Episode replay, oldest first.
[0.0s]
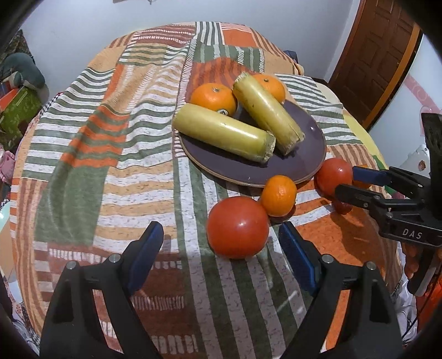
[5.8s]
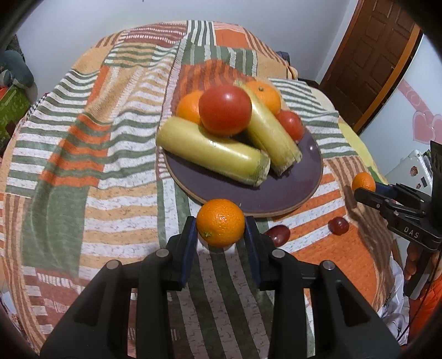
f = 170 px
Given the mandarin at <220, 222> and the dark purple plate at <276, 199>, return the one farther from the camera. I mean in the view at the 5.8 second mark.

the dark purple plate

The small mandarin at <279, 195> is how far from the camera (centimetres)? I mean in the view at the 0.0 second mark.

12cm

